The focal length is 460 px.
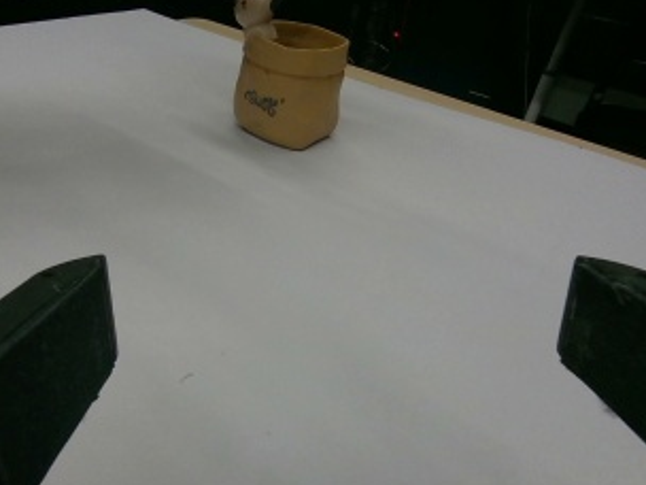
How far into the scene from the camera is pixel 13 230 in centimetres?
24.4

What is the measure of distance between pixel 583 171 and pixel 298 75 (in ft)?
0.802

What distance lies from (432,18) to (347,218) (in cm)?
188.4

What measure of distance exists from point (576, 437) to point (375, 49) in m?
2.093

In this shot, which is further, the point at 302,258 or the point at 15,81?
the point at 15,81

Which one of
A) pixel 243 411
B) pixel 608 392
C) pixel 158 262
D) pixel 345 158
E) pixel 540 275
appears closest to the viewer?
pixel 608 392

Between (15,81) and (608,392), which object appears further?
(15,81)

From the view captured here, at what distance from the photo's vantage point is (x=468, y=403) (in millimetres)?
196

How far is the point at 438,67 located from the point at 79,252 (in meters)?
1.979

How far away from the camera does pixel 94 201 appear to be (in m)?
0.275

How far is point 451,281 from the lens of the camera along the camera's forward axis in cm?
25.8

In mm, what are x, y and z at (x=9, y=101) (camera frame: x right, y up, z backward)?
(-261, 118, -367)

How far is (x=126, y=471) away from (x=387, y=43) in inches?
84.24

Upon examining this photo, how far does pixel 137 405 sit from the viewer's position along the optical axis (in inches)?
6.88

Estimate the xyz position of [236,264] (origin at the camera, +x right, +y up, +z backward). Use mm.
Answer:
(-46, -12, -246)

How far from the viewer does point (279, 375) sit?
0.195 meters

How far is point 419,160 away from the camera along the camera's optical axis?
370mm

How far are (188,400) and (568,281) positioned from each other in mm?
217

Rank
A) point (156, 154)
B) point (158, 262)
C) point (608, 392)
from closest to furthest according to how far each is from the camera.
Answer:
point (608, 392)
point (158, 262)
point (156, 154)

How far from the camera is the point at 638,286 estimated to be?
0.254 feet

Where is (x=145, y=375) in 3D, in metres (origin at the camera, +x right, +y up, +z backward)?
(-0.073, -0.055, -0.186)

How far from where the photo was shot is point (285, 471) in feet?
0.536

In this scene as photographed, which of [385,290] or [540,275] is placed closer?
[385,290]
